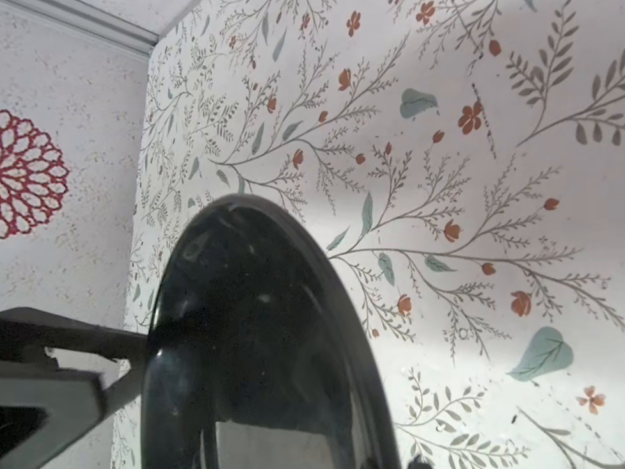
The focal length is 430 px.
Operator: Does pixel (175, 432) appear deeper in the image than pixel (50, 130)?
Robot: Nope
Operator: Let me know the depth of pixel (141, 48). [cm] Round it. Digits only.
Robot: 79
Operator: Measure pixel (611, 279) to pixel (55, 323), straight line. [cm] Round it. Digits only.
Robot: 24
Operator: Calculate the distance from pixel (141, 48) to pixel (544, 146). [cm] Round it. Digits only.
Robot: 75
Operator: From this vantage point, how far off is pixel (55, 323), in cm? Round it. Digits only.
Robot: 21
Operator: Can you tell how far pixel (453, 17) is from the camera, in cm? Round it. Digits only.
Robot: 25
